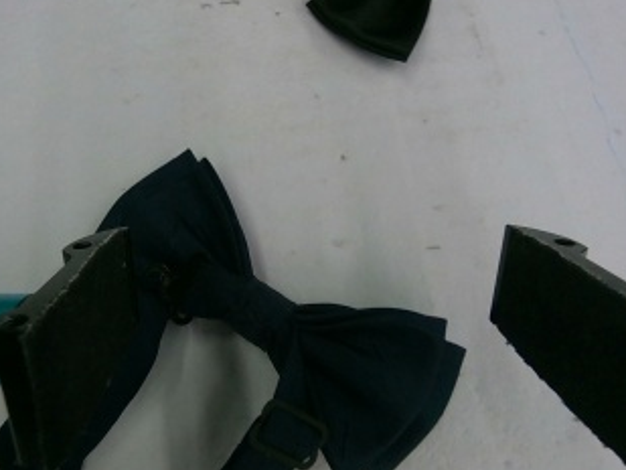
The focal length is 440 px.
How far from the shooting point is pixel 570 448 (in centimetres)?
14.5

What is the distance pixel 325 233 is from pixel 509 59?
4.19 inches

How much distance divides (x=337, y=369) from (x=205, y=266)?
50 mm

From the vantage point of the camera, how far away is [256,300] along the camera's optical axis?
13.3 centimetres

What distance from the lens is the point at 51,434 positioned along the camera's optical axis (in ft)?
0.205

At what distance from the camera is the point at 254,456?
10.8 cm

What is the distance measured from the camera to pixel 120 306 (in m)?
0.090

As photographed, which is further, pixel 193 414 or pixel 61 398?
pixel 193 414

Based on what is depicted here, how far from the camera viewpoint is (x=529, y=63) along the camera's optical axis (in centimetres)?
18.5

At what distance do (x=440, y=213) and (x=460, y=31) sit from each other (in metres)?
0.081

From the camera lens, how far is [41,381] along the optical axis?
2.37 inches

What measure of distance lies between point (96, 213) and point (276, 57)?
0.091m

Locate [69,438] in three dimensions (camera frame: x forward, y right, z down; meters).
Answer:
(0.067, -0.039, 0.033)

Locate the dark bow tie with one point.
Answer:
(284,333)

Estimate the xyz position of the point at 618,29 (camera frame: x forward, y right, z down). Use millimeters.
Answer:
(195, 126, -85)

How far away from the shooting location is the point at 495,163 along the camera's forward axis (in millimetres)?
170

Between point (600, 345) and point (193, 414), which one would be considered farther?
point (193, 414)

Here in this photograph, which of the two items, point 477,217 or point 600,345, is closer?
point 600,345
